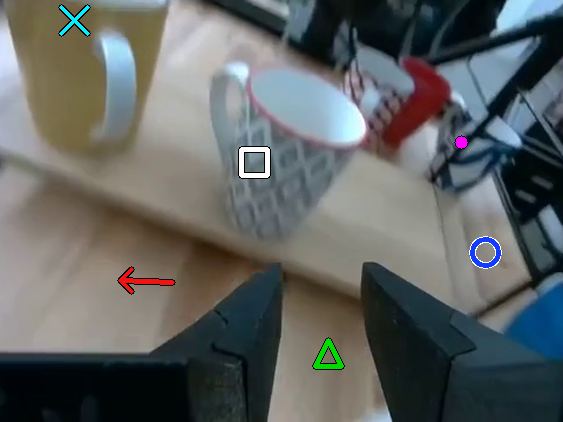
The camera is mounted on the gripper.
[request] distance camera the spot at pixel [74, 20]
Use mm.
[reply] 209 millimetres.
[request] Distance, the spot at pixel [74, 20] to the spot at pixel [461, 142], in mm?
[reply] Straight line: 443 millimetres.
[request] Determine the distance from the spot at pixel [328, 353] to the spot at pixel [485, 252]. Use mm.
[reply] Looks like 297 millimetres.
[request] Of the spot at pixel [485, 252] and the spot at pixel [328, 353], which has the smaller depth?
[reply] That would be the spot at pixel [328, 353].
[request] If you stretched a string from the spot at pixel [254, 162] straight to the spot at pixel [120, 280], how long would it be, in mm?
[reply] approx 134 millimetres
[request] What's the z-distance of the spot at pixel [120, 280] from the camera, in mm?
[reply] Its depth is about 277 millimetres.
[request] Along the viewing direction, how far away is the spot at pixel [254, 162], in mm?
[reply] 239 millimetres from the camera.
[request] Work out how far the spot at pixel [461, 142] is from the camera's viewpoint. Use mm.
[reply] Maybe 485 millimetres.
